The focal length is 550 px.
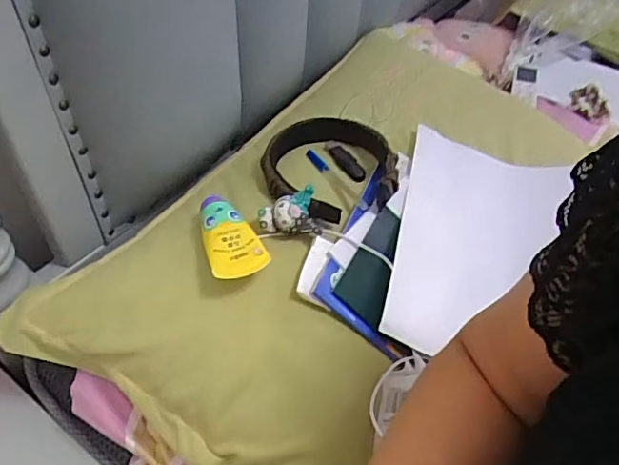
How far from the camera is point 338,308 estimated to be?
0.53m

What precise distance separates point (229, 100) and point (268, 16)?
0.20 metres

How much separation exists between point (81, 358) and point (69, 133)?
0.24 metres

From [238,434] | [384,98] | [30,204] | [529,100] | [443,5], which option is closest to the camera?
[238,434]

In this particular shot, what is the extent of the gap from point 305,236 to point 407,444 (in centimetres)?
26.3

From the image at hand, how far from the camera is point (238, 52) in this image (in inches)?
29.30

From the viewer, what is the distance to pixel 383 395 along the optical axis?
511 mm

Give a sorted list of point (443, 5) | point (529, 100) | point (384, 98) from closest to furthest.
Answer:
point (384, 98)
point (529, 100)
point (443, 5)

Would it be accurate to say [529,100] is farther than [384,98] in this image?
Yes

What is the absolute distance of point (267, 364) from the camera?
495mm

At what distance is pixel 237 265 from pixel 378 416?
189 mm

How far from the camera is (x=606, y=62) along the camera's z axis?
1097mm

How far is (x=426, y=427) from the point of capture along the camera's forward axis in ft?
1.15

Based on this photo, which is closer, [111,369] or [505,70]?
[111,369]

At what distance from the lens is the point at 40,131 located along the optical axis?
0.57 metres

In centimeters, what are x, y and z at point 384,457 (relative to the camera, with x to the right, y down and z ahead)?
(4.5, 13.6, 33.5)

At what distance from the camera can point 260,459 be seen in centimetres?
49.0

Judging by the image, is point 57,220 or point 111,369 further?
point 57,220

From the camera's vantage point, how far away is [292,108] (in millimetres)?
783

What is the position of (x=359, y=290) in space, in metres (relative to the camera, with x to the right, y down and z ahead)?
(0.050, 0.057, 0.549)

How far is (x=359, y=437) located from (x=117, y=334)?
241mm

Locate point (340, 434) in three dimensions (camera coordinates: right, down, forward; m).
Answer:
(0.028, 0.181, 0.497)

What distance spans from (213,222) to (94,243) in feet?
0.81
